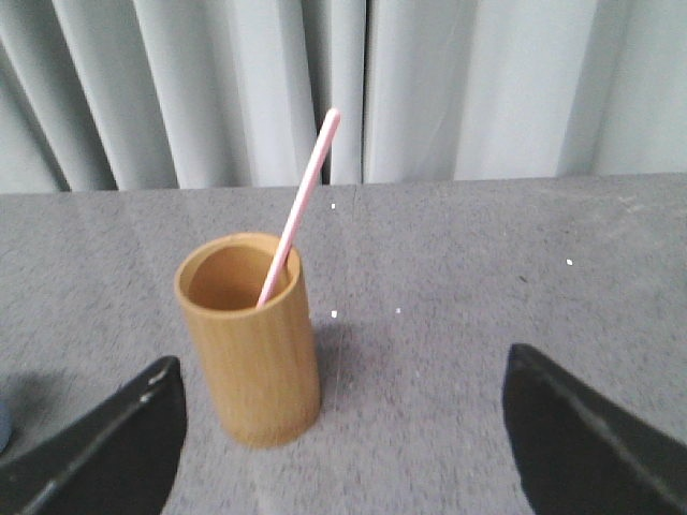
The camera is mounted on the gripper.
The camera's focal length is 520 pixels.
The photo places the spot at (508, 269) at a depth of 51.0 cm.
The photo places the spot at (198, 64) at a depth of 61.2 cm.
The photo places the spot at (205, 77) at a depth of 62.5 cm.
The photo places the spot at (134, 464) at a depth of 8.8 cm.
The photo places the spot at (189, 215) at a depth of 63.3 cm.
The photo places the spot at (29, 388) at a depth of 43.2 cm.
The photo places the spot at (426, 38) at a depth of 57.5 cm.
